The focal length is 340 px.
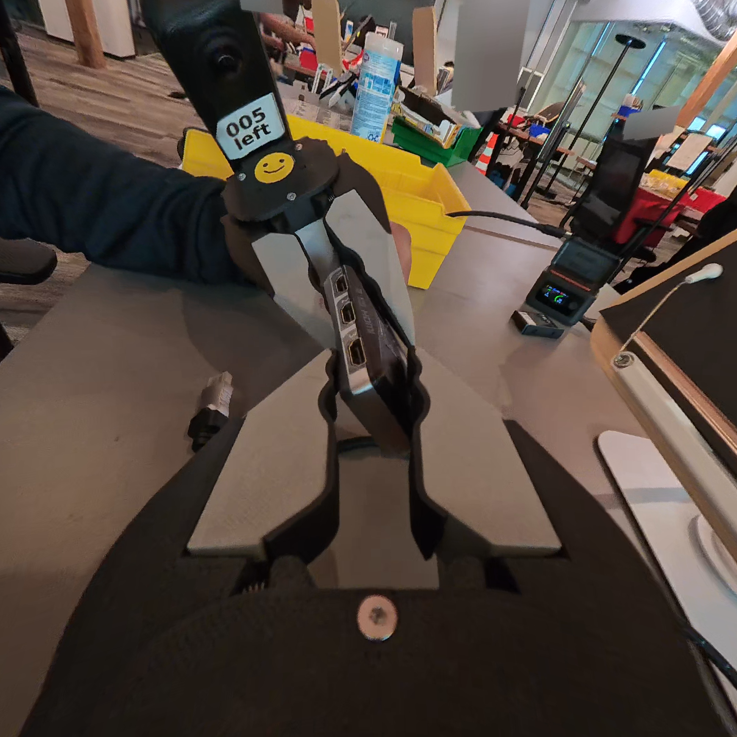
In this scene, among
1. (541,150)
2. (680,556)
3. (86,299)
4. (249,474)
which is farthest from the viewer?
(541,150)

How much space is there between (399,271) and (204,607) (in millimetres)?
162

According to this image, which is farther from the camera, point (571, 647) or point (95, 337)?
point (95, 337)

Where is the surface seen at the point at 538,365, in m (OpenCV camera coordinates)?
(0.188, -0.003, 0.375)

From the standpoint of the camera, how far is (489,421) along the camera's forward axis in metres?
0.093

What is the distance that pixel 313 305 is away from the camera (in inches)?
7.02

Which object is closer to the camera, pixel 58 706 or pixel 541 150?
pixel 58 706

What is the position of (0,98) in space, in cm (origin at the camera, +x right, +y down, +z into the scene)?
(-28.0, -20.5, 27.5)

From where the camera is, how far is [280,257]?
194 mm

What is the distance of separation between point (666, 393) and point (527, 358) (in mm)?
183

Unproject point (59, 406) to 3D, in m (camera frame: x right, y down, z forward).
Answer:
(-0.183, 0.023, 0.205)

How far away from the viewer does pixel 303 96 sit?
1.324 metres

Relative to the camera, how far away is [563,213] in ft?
16.405

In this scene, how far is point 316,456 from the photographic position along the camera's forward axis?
8.2cm

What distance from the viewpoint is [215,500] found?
71 millimetres

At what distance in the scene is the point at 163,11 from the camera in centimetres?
14.6

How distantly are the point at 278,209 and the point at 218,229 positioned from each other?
124 millimetres

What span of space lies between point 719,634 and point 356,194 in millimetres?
342

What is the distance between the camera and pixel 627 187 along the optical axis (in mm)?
2007

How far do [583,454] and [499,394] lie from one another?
0.085 m

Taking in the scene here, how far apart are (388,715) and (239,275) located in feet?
1.110

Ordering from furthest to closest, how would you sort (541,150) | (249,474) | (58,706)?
(541,150), (249,474), (58,706)

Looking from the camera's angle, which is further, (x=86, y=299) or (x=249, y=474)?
(x=86, y=299)
